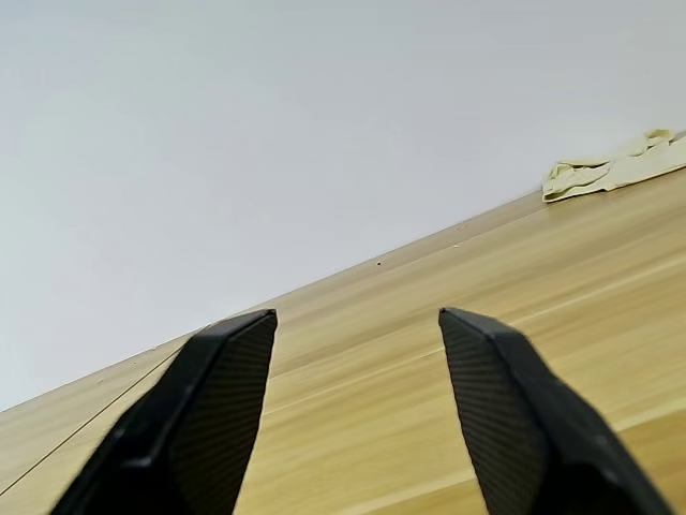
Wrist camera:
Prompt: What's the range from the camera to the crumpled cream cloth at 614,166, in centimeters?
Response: 51.4 centimeters

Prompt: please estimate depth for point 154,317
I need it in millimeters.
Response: 644 millimeters

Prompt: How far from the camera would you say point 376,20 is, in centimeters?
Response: 49.1 centimeters

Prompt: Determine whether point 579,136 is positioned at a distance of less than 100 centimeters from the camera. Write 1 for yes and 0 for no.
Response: 1

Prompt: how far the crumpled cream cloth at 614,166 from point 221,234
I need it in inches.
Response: 26.1 inches

